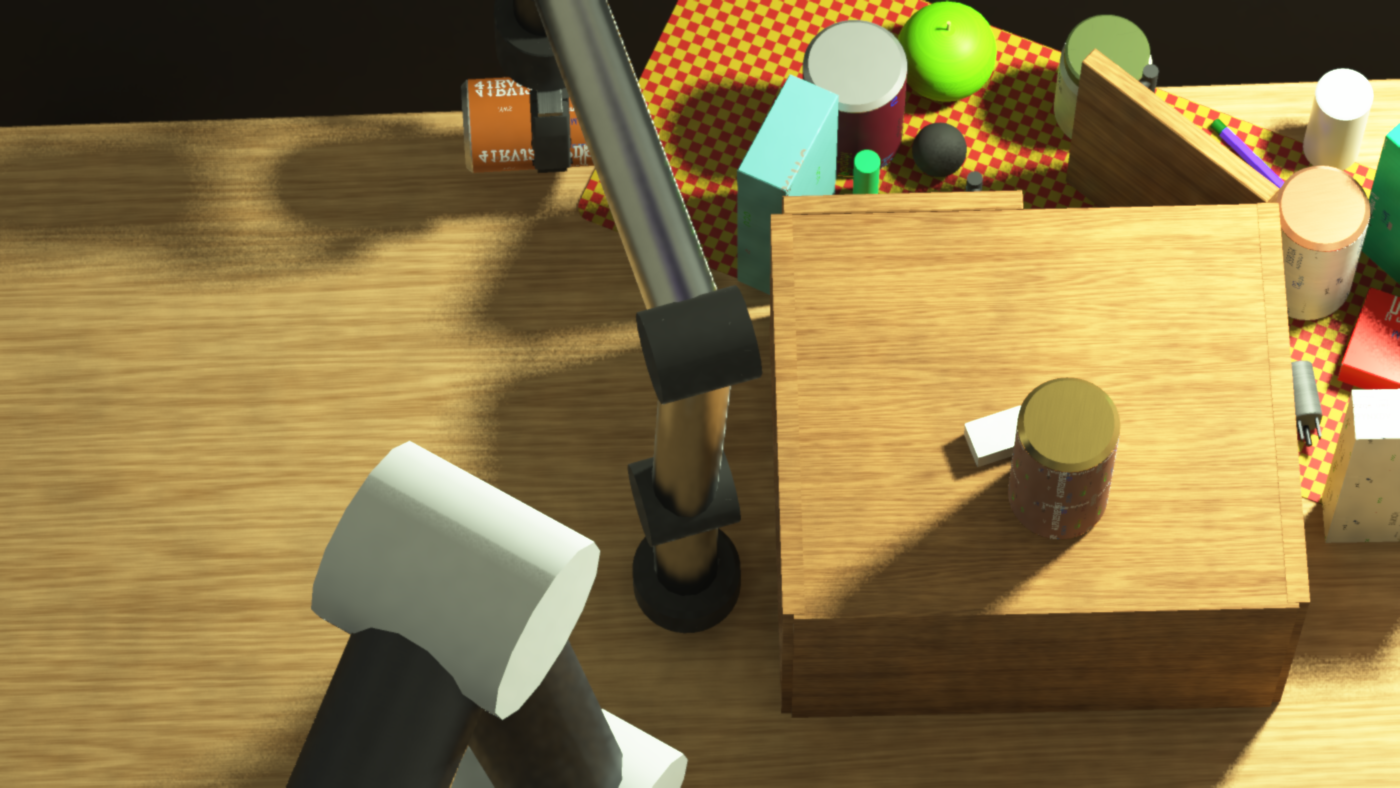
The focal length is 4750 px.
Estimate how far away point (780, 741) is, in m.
3.27
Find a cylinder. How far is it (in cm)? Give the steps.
Pixel: (1337, 119)
Opposite edges: (1310, 112), (1365, 126)
Apparent size = sqrt((1365 - 1310)^2 + (126 - 112)^2) = 57 px
Physical size ≈ 4.0 cm
Depth = focal length * physical size / apparent size = 4750 * 4.0 / 57 = 333.3 cm
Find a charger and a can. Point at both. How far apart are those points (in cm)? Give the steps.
Charger: pixel (1306, 400), depth ≈ 333.7 cm
Can: pixel (1320, 238), depth ≈ 328.8 cm
Gap across the image ≈ 11.2 cm
Depth gap = 333.7 - 328.8 = 4.9 cm
Total distance = sqrt(gap across the image^2 + depth gap^2) = sqrt(11.2^2 + 4.9^2) = 12.2 cm
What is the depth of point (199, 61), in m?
4.06
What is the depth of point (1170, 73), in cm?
413.7
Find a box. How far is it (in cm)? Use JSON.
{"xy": [783, 170], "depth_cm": 325.1}
